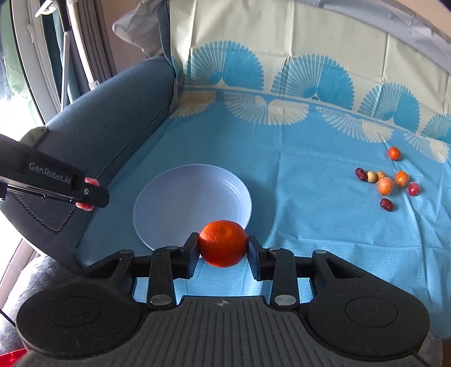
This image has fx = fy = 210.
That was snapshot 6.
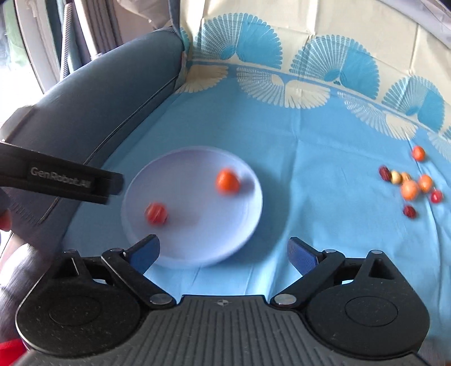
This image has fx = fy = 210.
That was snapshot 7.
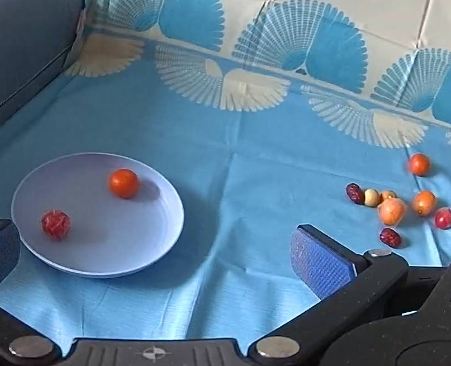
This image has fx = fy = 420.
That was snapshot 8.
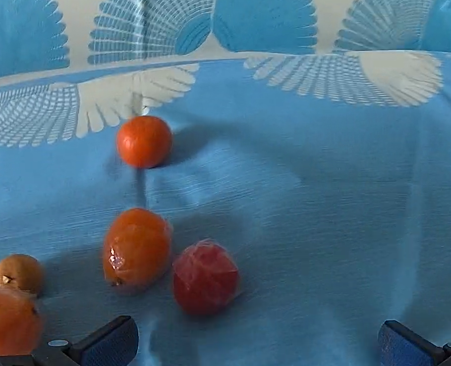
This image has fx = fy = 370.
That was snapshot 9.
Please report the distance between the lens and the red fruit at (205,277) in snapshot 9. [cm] Around 14.9 cm
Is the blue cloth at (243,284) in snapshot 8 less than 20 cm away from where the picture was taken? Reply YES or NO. NO
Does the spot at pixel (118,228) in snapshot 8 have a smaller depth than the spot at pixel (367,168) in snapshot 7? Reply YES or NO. NO
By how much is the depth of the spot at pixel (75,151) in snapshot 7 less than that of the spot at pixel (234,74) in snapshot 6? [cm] 30.0 cm
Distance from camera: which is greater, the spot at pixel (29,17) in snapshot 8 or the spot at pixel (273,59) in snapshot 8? The spot at pixel (273,59) in snapshot 8
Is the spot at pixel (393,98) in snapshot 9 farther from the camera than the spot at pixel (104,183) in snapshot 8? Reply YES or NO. NO
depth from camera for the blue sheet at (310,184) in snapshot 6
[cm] Around 38.5 cm
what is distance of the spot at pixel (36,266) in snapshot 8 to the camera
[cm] Around 39.2 cm
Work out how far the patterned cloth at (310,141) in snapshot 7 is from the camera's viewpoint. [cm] Around 38.1 cm
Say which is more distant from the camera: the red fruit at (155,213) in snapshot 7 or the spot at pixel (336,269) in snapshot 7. The red fruit at (155,213) in snapshot 7
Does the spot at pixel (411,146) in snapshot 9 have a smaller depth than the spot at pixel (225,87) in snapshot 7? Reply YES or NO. YES
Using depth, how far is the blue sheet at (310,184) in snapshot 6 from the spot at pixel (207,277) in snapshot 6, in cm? Around 25.7 cm
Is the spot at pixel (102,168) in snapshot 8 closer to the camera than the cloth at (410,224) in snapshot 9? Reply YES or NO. NO
